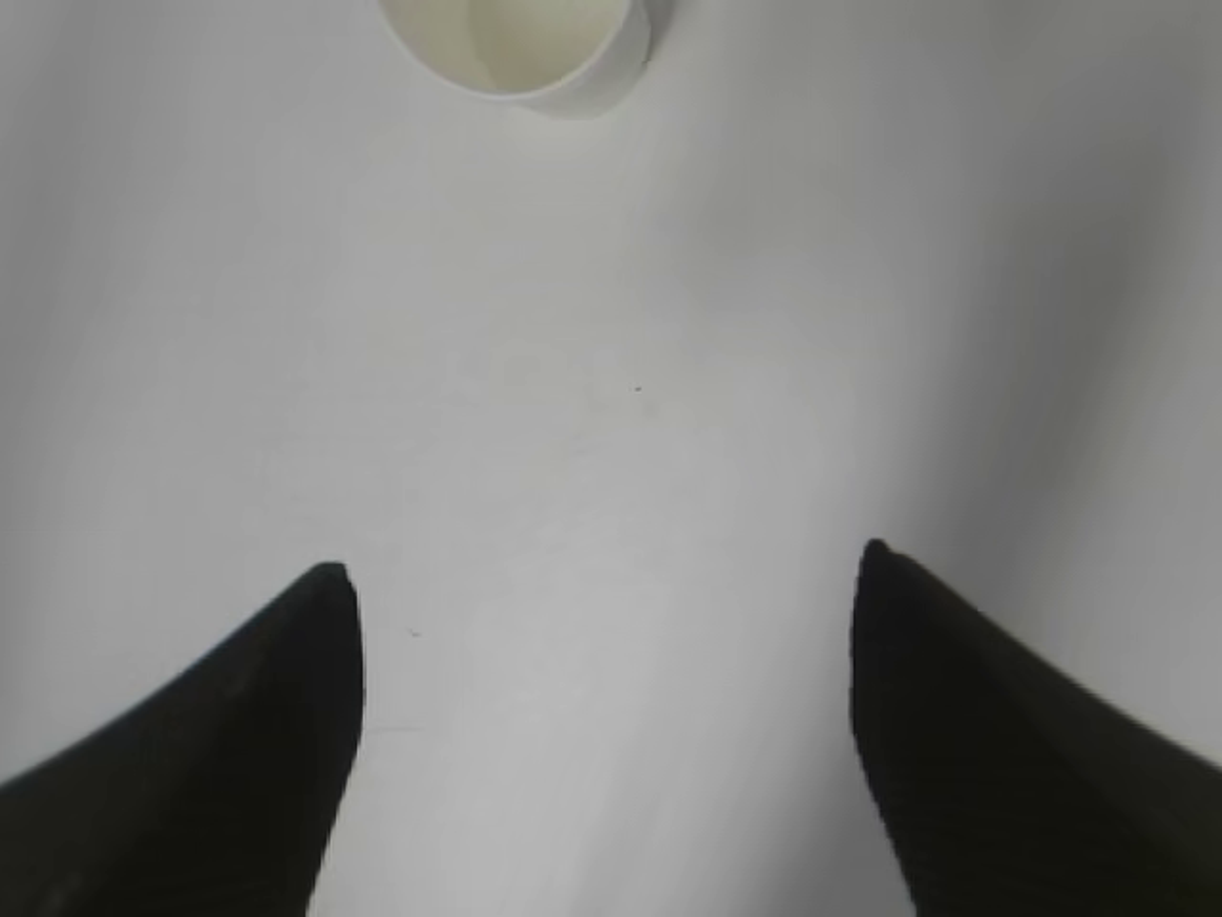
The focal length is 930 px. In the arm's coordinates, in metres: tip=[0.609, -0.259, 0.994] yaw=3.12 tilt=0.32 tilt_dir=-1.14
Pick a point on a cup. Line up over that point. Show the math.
Cup: pixel (548, 52)
Spot straight below the gripper: (677, 417)
Error right in the picture ≈ -0.043 m
Error up in the picture ≈ 0.118 m
Picture right, in the arm's axes = (cos(yaw), sin(yaw)) = (cos(3.12), sin(3.12)) = (-1.000, 0.022)
Picture up, in the arm's axes = (-sin(yaw), cos(yaw)) = (-0.022, -1.000)
Move = error right × picture right + error up × picture up = -0.043 × (-1.000, 0.022) + 0.118 × (-0.022, -1.000) = (0.040, -0.119) m
New position = tip + move = (0.609, -0.259) + (0.040, -0.119) = (0.649, -0.378) m
Distance to move = √(0.040² + (-0.119)²) = 0.126 m
Lined up before the move (within 0.02 m)? 0.126 ≥ 0.02, so no
